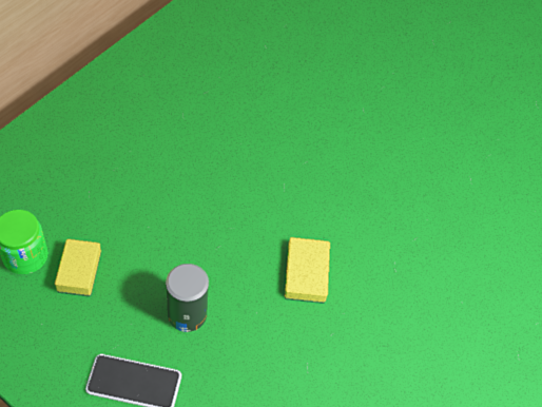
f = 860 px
- The sponge at 78,268: more than 2 m from the lens or not?
- nope
- what's the real distance the sponge at 78,268 to the can at 187,297
(in meters)
- about 0.23 m
- The phone at 134,383 is how far from the camera? (in meters)
- about 1.35 m
- How far does the camera sit from the can at 187,297? (in meters)
- about 1.31 m
- If I drew a straight line from the spot at pixel 258,71 to the spot at pixel 131,375, how long would it be? (in meters)
- about 0.69 m
- From where this photo was taken, how far away is the spot at pixel 500,303? (in meters)
- about 1.49 m
- The spot at pixel 85,60 or the spot at pixel 172,217: which one is nearer the camera?
- the spot at pixel 172,217
